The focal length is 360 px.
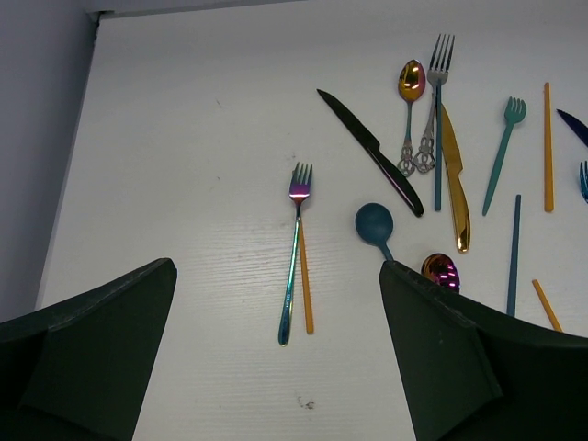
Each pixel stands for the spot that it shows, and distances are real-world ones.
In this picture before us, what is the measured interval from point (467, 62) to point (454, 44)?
0.120 feet

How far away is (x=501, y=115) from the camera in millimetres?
443

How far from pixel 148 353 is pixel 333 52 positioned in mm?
486

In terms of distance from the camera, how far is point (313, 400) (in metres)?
0.337

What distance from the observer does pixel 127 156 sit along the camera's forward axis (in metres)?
0.458

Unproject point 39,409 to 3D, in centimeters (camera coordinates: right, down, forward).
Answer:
(-5.0, 3.6, 7.1)

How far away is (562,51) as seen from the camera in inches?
18.67

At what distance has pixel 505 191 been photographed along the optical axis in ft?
1.325

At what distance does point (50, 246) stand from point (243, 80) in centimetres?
32.3

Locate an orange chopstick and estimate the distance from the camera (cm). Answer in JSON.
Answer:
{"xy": [306, 285], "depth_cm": 37.7}

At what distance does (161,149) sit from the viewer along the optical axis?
45.9 centimetres

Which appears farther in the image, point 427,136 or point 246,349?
point 427,136

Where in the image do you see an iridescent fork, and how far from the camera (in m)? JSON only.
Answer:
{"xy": [296, 229], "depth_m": 0.400}

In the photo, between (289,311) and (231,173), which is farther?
(231,173)

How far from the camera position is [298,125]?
1.499ft

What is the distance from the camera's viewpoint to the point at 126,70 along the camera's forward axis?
1.691 ft

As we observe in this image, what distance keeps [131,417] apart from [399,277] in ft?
0.323

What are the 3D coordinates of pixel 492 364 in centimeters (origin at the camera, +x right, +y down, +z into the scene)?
(3.9, 2.6, 6.8)

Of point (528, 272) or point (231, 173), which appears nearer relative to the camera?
point (528, 272)
